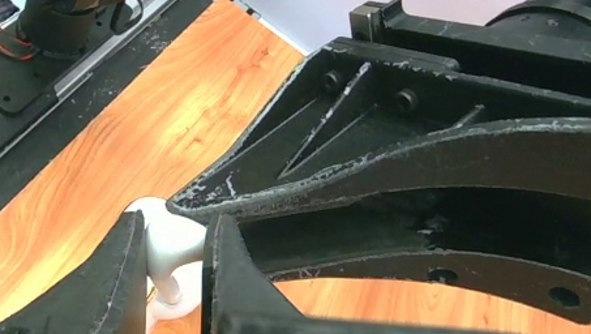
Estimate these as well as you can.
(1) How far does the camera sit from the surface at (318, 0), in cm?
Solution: 74.2 cm
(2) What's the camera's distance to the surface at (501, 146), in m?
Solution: 0.152 m
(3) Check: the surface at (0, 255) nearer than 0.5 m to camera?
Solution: Yes
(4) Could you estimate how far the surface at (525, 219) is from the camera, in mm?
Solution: 182 mm
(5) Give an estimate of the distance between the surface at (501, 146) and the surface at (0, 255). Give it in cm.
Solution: 36.5 cm
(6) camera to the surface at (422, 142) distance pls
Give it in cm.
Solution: 15.8 cm
